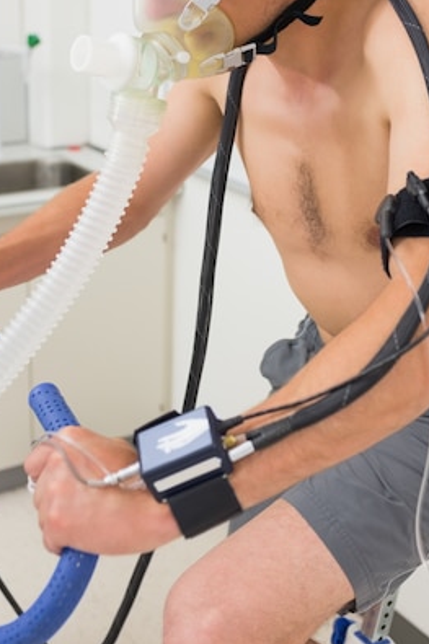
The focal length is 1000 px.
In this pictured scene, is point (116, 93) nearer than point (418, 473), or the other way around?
point (116, 93)

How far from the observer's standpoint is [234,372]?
2634 millimetres

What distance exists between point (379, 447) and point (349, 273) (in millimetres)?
256

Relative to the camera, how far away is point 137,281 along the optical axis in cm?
277

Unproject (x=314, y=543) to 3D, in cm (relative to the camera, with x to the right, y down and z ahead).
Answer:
(13, 29, 133)

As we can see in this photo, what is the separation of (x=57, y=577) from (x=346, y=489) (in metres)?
0.58

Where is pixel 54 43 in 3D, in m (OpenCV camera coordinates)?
(-0.47, -0.81, 2.87)

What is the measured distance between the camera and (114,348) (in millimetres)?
2797

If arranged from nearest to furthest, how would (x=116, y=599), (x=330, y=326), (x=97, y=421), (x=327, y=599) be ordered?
(x=327, y=599), (x=330, y=326), (x=116, y=599), (x=97, y=421)

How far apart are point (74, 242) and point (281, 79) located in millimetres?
581

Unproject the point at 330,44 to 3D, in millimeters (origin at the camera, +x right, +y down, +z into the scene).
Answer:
(161, -384, 1359)

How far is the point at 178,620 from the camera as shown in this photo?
4.27 feet

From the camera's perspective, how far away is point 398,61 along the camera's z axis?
1.17 m

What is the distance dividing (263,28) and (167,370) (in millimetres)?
1812

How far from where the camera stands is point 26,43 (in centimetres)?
289

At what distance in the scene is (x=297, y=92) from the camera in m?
1.43

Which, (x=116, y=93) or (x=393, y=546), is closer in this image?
(x=116, y=93)

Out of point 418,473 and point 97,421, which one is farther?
point 97,421

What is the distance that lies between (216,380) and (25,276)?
51.4 inches

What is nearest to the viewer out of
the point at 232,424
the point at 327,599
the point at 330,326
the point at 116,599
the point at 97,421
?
the point at 232,424

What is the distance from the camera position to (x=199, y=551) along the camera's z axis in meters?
2.61

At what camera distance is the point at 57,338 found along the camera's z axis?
2.67m

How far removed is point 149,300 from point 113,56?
1840 mm
